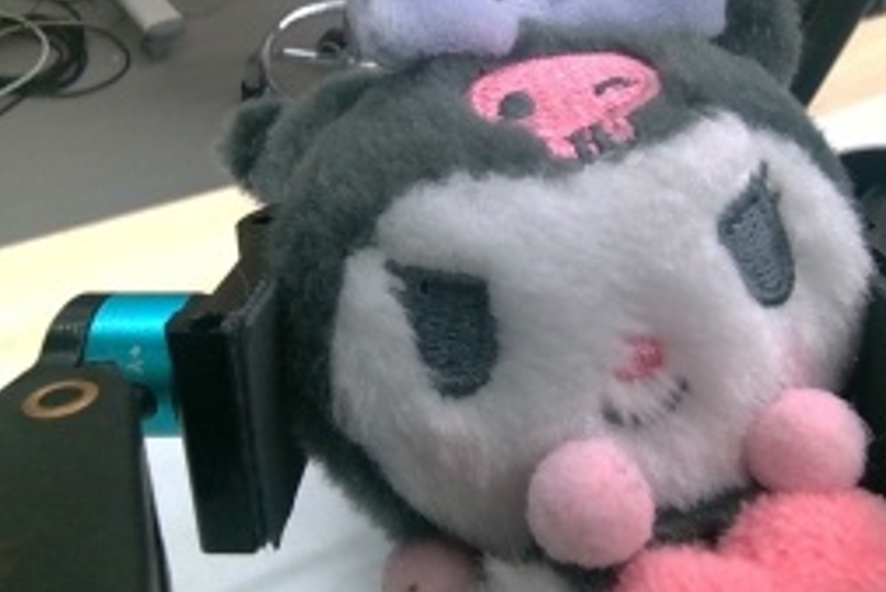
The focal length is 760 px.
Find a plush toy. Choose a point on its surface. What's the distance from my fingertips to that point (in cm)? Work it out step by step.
Where the fingertips would meet: pixel (544, 295), depth ≈ 11.4 cm
Plush toy: pixel (569, 250), depth ≈ 7.4 cm
Ahead = object depth − fingertip depth = 7.4 − 11.4 = -4.0 cm
Right of the fingertips ≈ -0.1 cm
Down from the fingertips ≈ -0.7 cm
Straight-line distance = √(ahead² + right² + down²) = √((-4.0)² + (-0.1)² + (-0.7)²) = 4.1 cm
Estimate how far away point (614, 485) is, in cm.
6.9
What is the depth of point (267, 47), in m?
1.260
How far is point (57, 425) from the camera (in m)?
0.067
